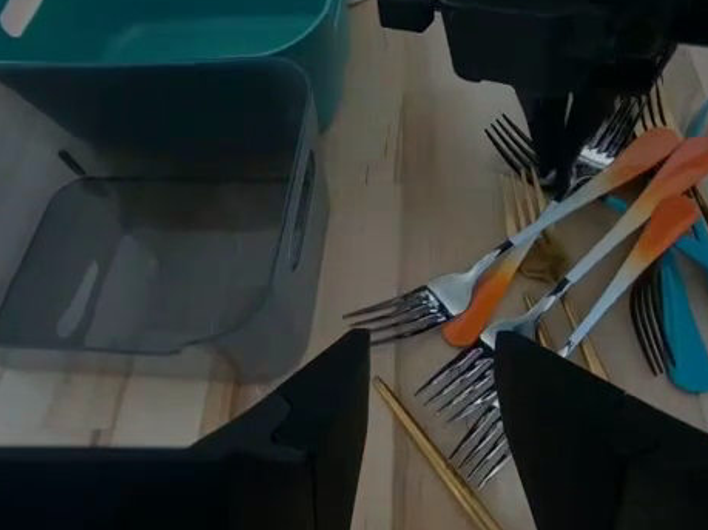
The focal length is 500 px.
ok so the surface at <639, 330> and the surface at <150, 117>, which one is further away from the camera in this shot the surface at <150, 117>
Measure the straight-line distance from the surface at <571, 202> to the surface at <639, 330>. 7.4 centimeters
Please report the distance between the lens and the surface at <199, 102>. 27.0 centimeters
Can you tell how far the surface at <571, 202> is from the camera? 25.7 centimeters
